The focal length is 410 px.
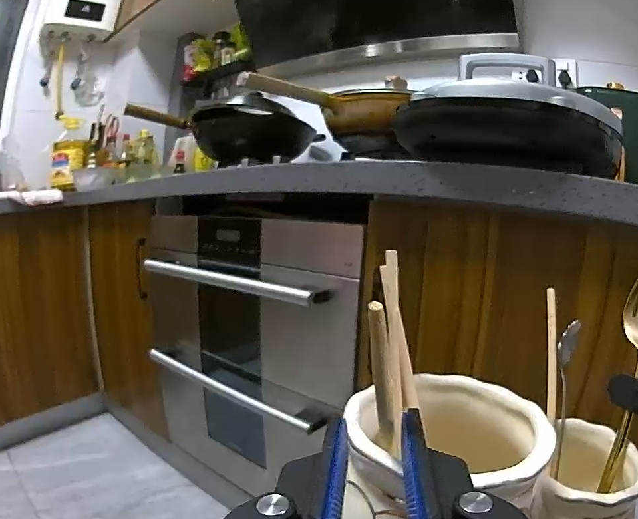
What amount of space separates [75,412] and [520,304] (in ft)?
4.693

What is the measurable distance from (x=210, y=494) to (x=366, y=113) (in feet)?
3.187

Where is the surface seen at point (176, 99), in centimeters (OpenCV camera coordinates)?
(-64.2, -72.2, 165.6)

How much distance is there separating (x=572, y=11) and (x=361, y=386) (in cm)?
105.4

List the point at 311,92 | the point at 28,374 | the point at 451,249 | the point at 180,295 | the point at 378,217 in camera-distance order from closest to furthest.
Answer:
1. the point at 451,249
2. the point at 378,217
3. the point at 311,92
4. the point at 180,295
5. the point at 28,374

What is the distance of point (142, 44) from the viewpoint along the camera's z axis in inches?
59.82

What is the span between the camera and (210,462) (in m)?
0.877

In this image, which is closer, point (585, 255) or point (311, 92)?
point (585, 255)

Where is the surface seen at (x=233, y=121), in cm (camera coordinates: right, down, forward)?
(-22.8, -36.4, 102.0)

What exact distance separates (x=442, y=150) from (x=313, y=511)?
1.503ft

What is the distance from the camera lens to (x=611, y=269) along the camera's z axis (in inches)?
14.26

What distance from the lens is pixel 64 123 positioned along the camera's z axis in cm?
144.8

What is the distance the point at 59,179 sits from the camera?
53.67 inches

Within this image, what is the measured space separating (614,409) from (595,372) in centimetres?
5.3

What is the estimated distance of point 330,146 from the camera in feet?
4.071

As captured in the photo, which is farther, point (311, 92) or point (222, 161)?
point (222, 161)

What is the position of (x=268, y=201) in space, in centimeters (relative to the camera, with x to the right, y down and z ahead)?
(-9.1, -10.5, 72.7)

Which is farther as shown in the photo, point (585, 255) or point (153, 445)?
point (153, 445)

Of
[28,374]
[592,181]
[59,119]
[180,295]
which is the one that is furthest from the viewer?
[59,119]

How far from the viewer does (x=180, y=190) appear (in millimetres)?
787

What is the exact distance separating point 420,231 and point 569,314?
0.211 metres

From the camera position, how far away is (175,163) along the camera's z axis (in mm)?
1574

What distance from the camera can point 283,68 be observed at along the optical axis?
129.4 centimetres
